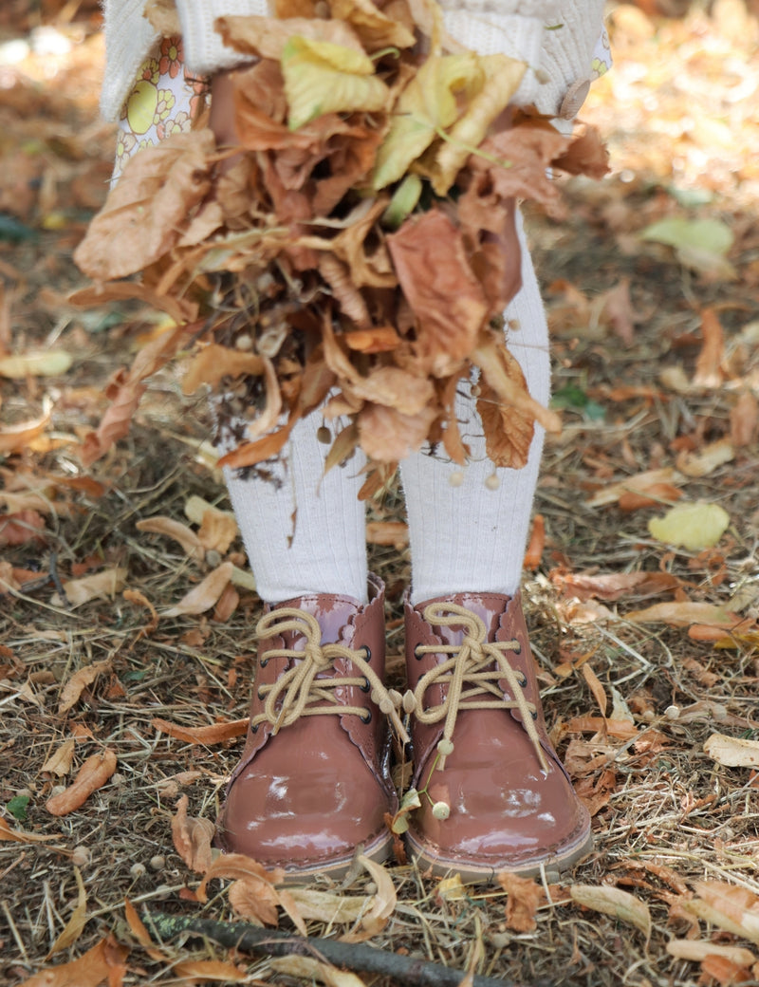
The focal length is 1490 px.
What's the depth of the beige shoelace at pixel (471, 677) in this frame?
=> ~65.9 cm.
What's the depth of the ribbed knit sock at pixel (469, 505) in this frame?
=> ~67.4 cm.
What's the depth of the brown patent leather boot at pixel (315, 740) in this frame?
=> ~65.1 cm.
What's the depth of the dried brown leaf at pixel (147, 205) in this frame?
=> ~54.6 cm.
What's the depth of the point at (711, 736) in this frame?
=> ~70.7 cm.
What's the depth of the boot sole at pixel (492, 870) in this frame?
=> ~62.5 cm.
